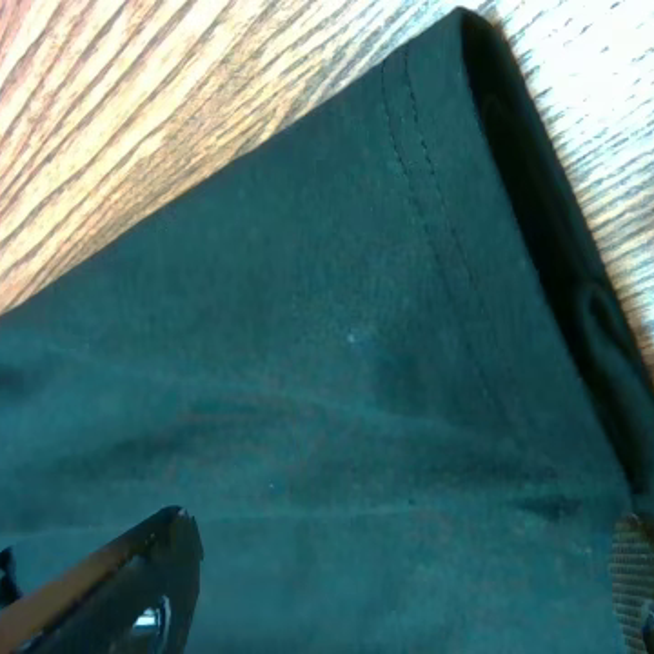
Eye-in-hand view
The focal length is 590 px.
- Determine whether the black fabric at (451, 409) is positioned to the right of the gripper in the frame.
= Yes
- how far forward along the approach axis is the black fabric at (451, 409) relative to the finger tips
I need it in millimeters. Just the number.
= 65
